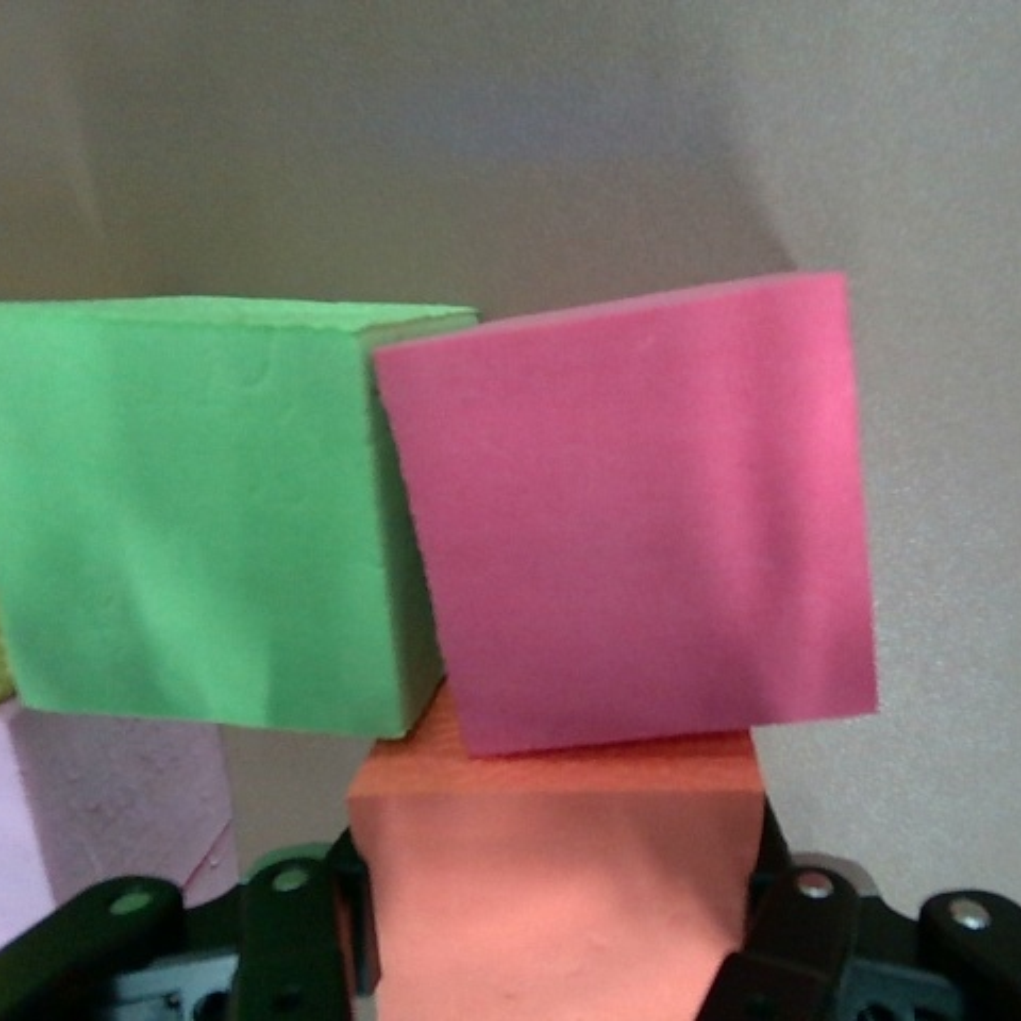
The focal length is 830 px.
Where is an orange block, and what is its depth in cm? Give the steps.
Position in the image: (558, 883)
Edges: (364, 856), (756, 856)
Span in pixels = 756 - 364 = 392 px
Real span ≈ 5.5 cm
Distance from the camera = focal length * real span / span in pixels = 830 * 5.5 / 392 = 11.6 cm
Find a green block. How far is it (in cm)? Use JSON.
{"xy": [183, 469], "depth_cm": 10.9}
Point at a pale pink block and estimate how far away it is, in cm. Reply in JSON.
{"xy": [56, 802], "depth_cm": 13.6}
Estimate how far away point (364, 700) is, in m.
0.12
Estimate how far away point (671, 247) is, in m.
0.15
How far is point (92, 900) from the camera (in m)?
0.11
